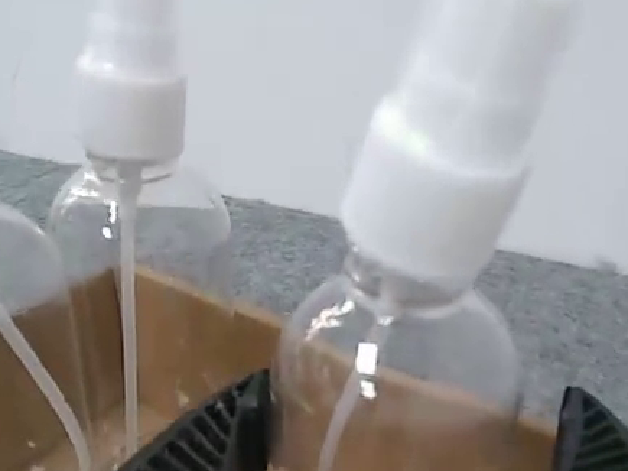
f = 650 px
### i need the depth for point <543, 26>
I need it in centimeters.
Depth: 7.4 centimeters.

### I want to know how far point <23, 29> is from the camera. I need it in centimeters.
Close to 40.9 centimeters.

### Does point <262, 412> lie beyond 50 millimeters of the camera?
Yep

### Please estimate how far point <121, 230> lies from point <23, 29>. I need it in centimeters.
Roughly 31.6 centimeters.

